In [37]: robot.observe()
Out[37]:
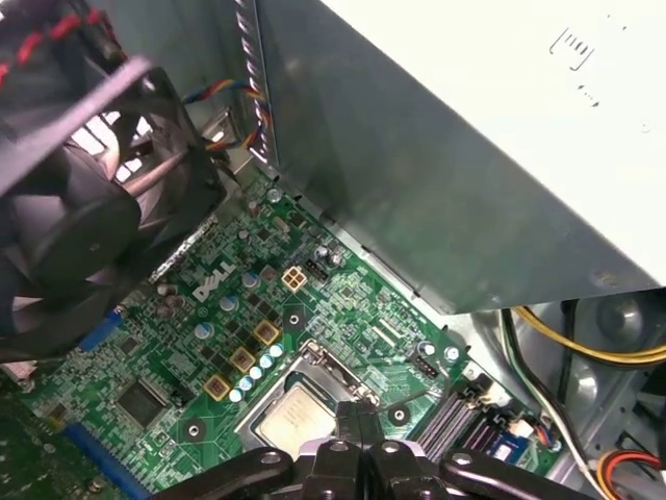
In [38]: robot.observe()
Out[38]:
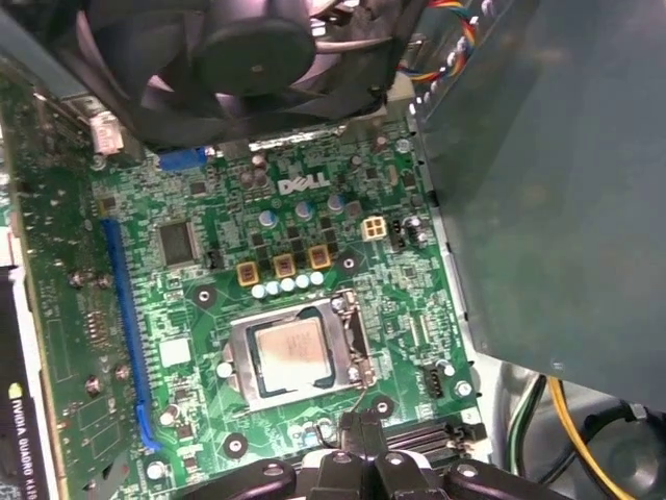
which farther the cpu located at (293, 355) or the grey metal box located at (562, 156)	cpu
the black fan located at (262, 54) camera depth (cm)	11
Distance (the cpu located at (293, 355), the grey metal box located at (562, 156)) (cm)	14
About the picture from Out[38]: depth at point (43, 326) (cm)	13
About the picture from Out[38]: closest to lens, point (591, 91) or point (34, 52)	point (591, 91)
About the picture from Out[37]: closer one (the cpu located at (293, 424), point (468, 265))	point (468, 265)
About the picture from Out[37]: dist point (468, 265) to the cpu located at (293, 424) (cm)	12
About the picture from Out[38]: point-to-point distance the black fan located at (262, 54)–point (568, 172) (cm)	10
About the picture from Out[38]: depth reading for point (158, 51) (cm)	12
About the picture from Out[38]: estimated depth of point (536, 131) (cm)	13
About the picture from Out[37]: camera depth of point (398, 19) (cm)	10
